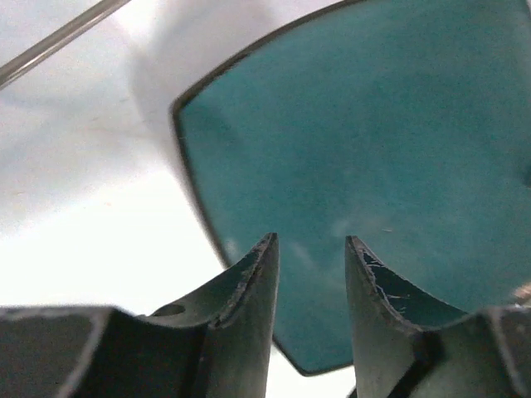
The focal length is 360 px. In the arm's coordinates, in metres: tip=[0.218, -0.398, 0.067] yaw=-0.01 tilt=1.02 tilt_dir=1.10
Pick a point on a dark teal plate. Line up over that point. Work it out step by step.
Dark teal plate: at (369, 130)
Where the gripper would land: (247, 231)
Gap right in the image ~ 0.042 m
Gap up in the image ~ 0.051 m
Image right, in the arm's axes = (cos(yaw), sin(yaw)) = (cos(-0.01), sin(-0.01)) = (1.000, -0.010)
Image up, in the arm's axes = (-sin(yaw), cos(yaw)) = (0.010, 1.000)
Move = gap right * image right + gap up * image up = 0.042 * (1.000, -0.010) + 0.051 * (0.010, 1.000) = (0.043, 0.051) m
Target = tip + move = (0.218, -0.398) + (0.043, 0.051) = (0.261, -0.347) m
Length of the move = sqrt(0.043**2 + 0.051**2) = 0.067 m
Lined up before the move (within 0.02 m)? 0.067 >= 0.02, so no
